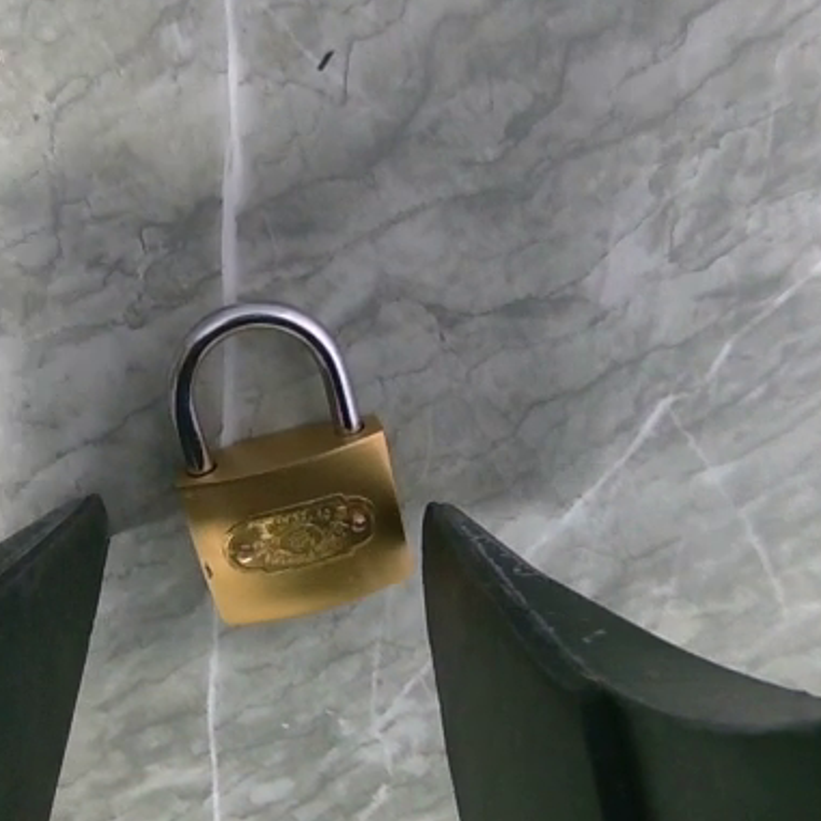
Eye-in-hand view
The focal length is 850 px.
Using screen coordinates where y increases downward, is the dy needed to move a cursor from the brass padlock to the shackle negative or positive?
negative

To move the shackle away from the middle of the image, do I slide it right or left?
left

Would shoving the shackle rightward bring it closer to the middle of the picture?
yes

